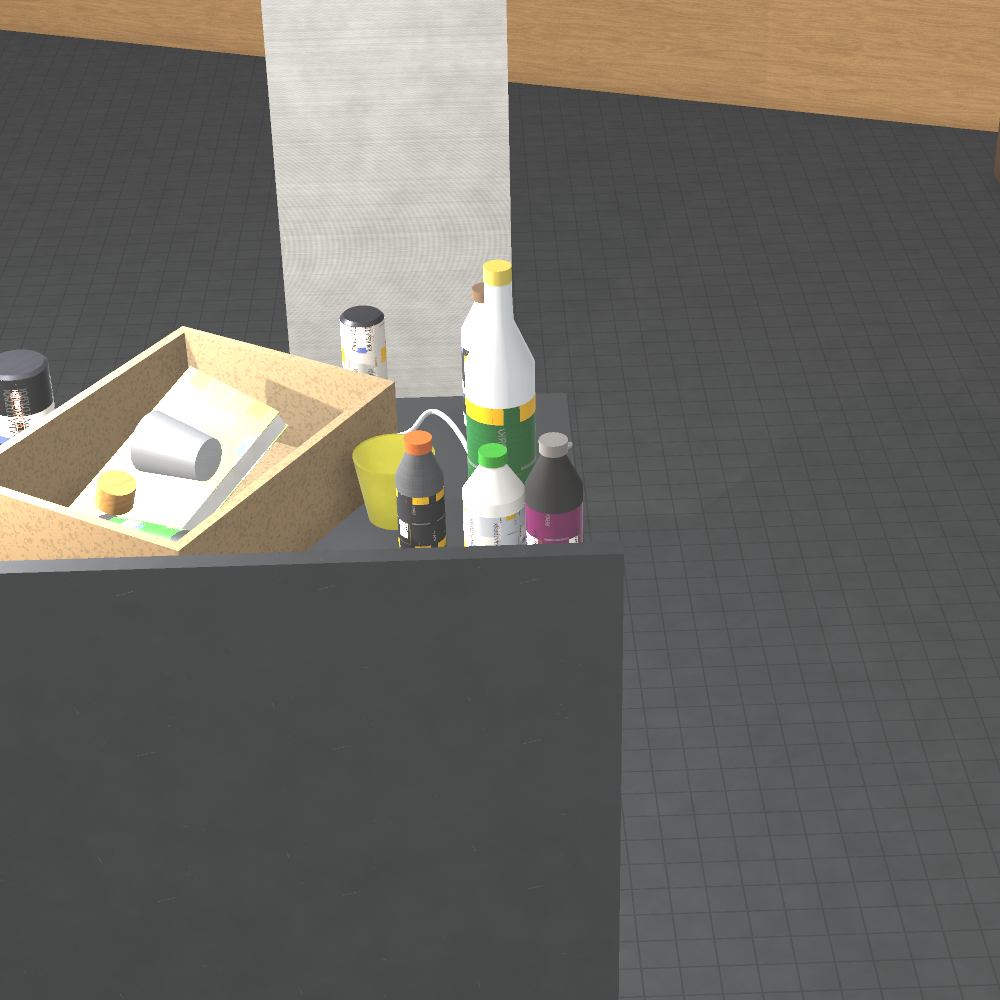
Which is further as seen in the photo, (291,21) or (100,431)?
(291,21)

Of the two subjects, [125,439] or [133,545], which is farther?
[125,439]

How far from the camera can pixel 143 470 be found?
2.275 meters

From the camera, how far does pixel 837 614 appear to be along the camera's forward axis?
3420 millimetres

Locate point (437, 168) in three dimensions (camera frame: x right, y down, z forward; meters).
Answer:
(-0.113, -0.600, 3.801)

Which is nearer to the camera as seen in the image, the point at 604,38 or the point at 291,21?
the point at 291,21

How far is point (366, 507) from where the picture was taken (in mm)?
2339

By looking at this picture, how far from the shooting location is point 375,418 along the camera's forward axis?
2.357 m

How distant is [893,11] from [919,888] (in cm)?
286.0

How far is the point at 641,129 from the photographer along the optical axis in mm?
5242

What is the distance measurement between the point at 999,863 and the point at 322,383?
1198 millimetres

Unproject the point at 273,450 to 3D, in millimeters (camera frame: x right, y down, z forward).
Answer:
(-268, -58, 2482)

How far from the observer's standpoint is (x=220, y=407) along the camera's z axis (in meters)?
2.329

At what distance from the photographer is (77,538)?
2152 millimetres

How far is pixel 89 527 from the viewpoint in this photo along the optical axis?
7.002 ft

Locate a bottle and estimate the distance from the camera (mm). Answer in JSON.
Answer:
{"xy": [500, 379], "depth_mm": 2234}

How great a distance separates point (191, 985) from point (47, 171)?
335.8 cm

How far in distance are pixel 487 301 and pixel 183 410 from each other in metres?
0.379
